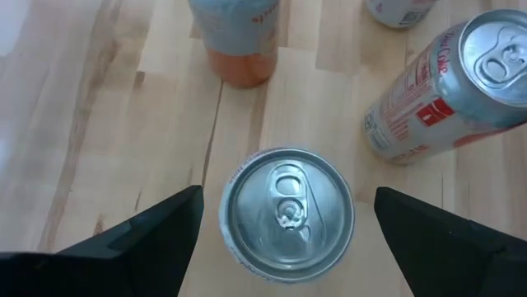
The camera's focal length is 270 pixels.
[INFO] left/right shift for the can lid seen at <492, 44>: Right by 0.102 m
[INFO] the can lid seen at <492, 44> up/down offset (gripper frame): Up by 0.060 m
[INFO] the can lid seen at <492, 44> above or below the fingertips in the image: Above
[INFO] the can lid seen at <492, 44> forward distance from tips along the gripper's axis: 0.044 m
